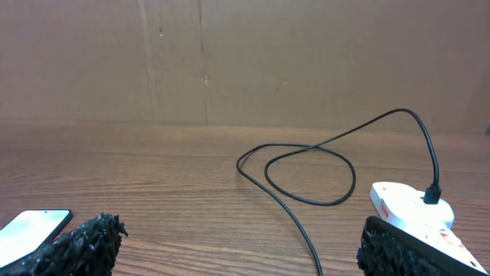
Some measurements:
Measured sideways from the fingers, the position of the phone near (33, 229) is 10.9 inches to the left.
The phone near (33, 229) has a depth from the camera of 12.7 inches.
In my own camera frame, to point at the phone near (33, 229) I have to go down.
